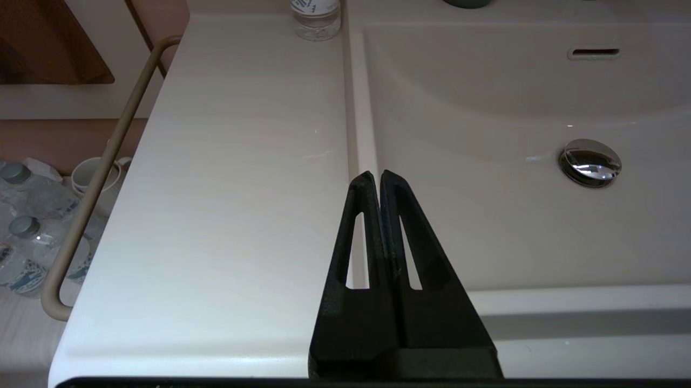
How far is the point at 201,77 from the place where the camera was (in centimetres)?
40.4

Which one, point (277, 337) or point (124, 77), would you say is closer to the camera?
point (277, 337)

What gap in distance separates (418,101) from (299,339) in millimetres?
335

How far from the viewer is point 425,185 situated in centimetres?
39.7

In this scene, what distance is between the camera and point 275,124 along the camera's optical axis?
0.37 meters

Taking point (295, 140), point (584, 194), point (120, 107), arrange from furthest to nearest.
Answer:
point (120, 107), point (584, 194), point (295, 140)

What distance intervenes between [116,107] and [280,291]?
0.54m

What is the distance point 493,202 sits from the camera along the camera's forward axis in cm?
40.6

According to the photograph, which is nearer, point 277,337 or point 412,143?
point 277,337

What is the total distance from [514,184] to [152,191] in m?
0.40

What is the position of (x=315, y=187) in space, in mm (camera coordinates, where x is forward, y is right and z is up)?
(324, -28, 10)

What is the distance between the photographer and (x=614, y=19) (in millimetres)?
416

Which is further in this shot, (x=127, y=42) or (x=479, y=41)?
(x=127, y=42)

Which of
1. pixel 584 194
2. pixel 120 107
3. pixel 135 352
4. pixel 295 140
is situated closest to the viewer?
pixel 135 352

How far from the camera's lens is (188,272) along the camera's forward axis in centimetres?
26.4

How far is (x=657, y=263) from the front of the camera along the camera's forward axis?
1.209 feet

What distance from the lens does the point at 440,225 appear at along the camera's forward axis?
374 millimetres

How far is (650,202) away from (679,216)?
0.03 m

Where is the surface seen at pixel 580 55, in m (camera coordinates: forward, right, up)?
(0.435, 0.296, 0.180)

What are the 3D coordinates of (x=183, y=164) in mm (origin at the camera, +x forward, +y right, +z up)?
(325, -152, 32)

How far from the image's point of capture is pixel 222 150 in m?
0.34

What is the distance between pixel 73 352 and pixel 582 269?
0.45m

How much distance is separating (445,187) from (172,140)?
295mm
